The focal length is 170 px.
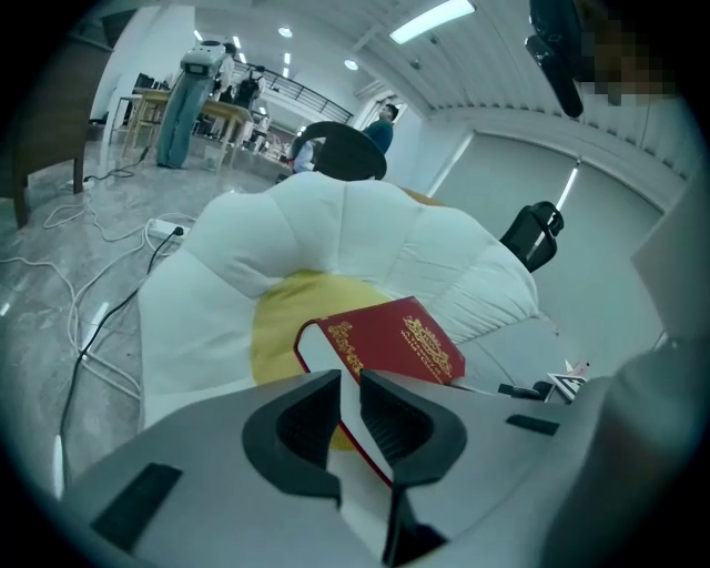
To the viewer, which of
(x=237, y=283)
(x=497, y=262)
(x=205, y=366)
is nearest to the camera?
(x=205, y=366)

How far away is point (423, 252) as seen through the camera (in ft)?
1.413

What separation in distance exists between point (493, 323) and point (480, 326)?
33 millimetres

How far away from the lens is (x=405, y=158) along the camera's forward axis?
9.310 feet

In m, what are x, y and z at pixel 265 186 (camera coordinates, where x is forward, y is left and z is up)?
(1.825, 1.123, 1.258)

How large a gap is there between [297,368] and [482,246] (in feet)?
1.769

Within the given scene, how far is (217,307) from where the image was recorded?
18.4cm

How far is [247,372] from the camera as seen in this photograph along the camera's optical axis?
6.42 inches

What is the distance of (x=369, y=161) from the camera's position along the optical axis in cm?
73.0

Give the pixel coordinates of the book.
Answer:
(405, 340)

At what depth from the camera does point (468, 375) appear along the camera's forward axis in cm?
27.3

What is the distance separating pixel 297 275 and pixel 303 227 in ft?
0.334

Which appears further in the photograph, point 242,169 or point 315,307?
point 242,169

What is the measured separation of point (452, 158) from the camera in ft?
6.953

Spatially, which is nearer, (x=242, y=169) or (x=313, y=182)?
(x=313, y=182)

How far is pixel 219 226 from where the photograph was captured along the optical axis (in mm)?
232

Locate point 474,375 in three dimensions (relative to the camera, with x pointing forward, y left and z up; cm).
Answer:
(26.7, -24.0, -18.1)

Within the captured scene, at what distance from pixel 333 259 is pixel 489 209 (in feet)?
7.929
